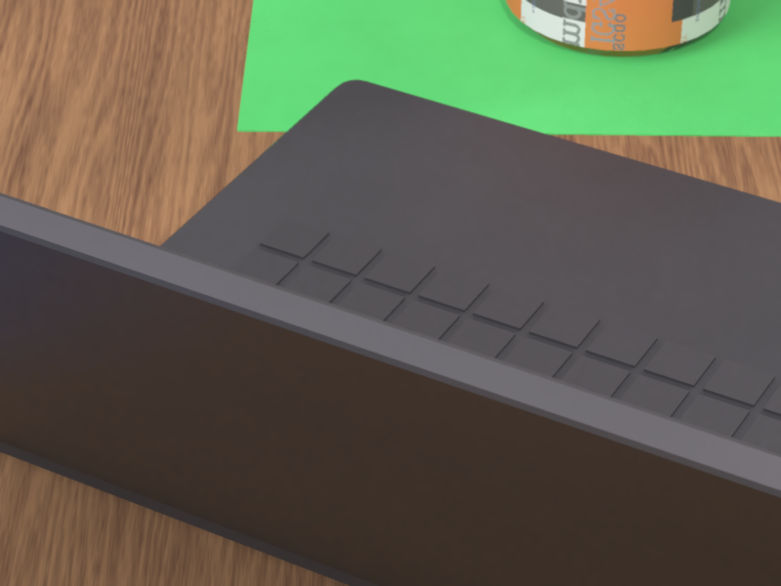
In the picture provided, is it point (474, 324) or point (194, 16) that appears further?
point (194, 16)

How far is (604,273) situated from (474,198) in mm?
57

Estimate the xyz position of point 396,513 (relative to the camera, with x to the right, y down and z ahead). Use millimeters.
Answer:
(2, 52, 624)

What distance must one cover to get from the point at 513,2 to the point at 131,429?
0.340 m

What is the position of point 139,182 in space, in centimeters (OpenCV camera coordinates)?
(-8.4, -3.7, 88.2)

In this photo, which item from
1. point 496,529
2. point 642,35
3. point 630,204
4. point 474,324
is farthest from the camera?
point 642,35

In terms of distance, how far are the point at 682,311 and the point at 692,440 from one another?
0.315m

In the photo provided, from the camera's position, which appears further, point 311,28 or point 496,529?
point 311,28

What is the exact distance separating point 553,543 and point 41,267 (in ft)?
0.421

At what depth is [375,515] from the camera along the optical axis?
25.03 inches

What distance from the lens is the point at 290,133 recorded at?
884mm

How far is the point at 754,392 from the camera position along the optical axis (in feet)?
2.519

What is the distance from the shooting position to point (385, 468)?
23.22 inches

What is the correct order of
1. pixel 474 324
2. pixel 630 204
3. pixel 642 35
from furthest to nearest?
1. pixel 642 35
2. pixel 630 204
3. pixel 474 324

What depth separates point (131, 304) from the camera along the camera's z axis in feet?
1.829

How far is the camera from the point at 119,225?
33.93 inches

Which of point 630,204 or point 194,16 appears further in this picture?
point 194,16

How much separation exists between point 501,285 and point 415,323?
0.111 ft

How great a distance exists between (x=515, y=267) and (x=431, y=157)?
0.222 ft

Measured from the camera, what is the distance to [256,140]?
0.903m

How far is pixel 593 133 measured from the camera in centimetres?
90.6

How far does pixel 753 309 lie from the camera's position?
803 millimetres

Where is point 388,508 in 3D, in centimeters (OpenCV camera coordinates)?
(-0.1, 5.1, 62.4)
